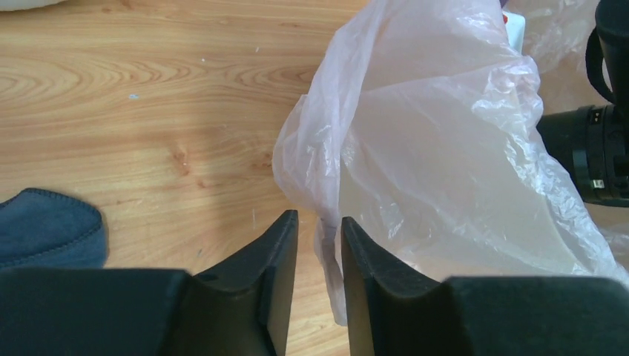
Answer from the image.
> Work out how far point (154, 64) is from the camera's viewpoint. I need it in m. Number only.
0.334
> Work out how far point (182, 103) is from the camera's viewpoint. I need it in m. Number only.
0.339
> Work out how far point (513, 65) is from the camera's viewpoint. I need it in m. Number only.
0.140
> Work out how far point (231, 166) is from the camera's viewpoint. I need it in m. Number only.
0.347
